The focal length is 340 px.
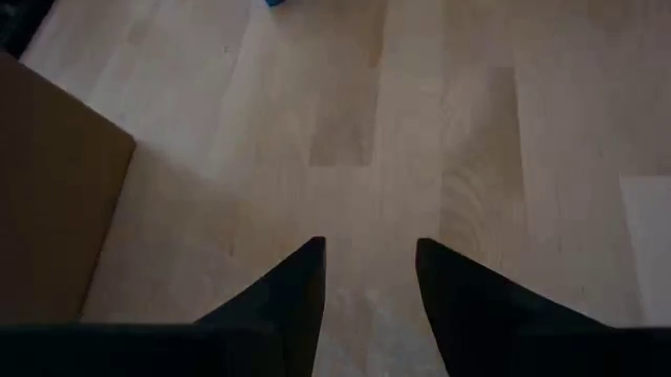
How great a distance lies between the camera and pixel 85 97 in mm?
343

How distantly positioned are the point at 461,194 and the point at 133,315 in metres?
0.221

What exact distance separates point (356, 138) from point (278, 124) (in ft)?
0.210

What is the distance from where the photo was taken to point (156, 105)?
303mm

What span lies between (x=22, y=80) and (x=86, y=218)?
96mm

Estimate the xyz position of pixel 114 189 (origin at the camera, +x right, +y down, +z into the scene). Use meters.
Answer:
(-0.178, -0.002, 0.268)

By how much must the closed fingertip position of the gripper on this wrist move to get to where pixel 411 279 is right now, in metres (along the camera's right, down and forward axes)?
(0.028, 0.027, 0.069)

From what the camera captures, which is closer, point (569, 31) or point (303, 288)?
point (303, 288)

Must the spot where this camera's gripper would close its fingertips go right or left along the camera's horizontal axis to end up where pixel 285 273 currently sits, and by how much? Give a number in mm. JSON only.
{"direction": "left", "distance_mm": 22}

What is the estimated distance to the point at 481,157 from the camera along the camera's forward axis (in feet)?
0.633

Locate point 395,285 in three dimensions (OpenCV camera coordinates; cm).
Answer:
(3.0, 4.9, 17.9)

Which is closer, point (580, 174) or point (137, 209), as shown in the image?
point (580, 174)

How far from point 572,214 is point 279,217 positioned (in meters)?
0.163

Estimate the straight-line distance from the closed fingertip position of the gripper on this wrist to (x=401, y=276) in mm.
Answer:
79

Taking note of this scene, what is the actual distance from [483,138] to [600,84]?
70 mm

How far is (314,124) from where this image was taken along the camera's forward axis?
239 millimetres

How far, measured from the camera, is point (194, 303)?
212 millimetres

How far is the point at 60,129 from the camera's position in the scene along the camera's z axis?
22.8 centimetres

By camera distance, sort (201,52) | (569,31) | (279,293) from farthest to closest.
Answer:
1. (201,52)
2. (569,31)
3. (279,293)

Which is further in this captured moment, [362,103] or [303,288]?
[362,103]

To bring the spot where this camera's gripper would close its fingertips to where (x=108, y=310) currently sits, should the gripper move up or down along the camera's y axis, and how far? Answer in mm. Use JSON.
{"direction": "down", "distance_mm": 62}

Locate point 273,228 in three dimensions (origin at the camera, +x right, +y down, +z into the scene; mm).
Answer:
(-41, 24, 216)

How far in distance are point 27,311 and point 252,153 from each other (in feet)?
0.549

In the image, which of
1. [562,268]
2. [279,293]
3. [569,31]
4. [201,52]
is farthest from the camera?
[201,52]

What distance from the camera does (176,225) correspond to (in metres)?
0.242

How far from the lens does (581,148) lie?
17.9 cm

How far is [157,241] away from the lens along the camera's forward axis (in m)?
0.240
